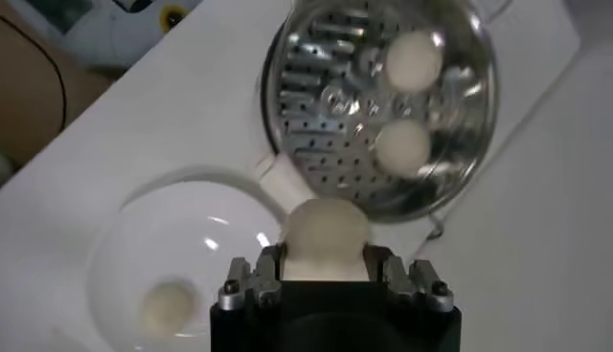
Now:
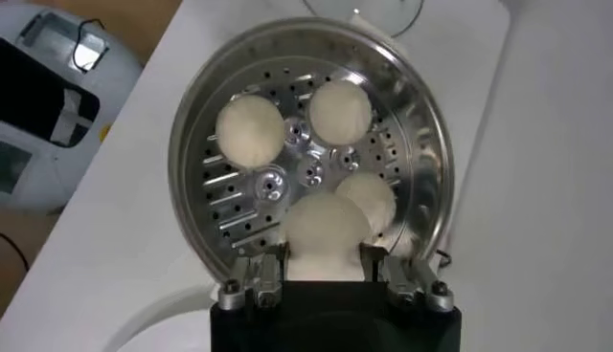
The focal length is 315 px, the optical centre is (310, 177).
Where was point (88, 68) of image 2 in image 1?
out of view
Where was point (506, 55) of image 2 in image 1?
[560, 82]
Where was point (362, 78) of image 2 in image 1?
[442, 42]
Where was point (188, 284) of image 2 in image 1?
[222, 163]
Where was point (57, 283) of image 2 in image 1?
[119, 117]
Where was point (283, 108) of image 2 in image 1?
[368, 39]
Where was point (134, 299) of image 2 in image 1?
[175, 157]
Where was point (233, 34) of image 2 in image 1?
out of view
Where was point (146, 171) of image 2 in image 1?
[220, 53]
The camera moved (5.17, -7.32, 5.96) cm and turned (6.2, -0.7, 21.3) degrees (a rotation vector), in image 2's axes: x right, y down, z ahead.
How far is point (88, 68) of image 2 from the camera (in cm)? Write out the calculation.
Match in image 1: out of view, so can't triangulate
Depth: about 93.4 cm
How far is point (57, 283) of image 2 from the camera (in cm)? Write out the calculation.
Match in image 1: (119, 117)
Lens distortion: small
With the camera's turn undone = (119, 117) rotated by (-6.2, 0.7, -21.3) degrees = (122, 223)
Parallax in x = 122 - 57 = 65 px
Pixels from centre = 122 - 310 = -188 px
Depth = (focal length * move right - pixels from centre * move ahead) / parallax = (315 * 5.17 - (-188) * 5.96) / 65 = (1628.55 - (-1120.48)) / 65 = 2749.03 / 65 = 42.3 cm
